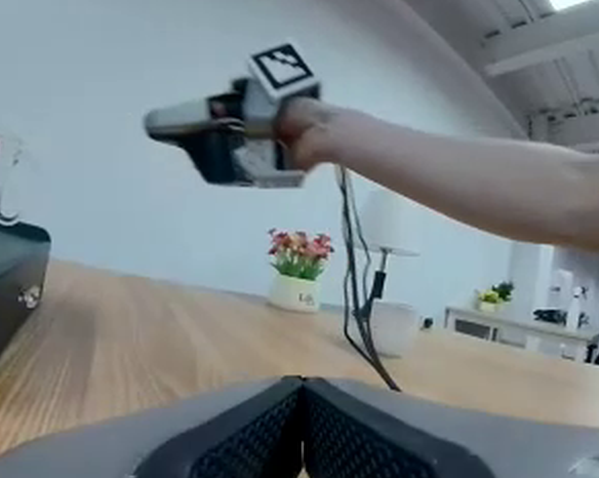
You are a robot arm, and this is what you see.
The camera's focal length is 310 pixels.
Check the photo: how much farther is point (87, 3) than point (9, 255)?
about 27.2 inches
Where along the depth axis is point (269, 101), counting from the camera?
about 11.2 inches
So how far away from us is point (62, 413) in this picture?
about 5.6 inches
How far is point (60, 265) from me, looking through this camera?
about 19.9 inches
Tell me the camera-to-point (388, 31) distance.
about 66.1 inches
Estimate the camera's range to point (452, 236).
about 83.8 inches
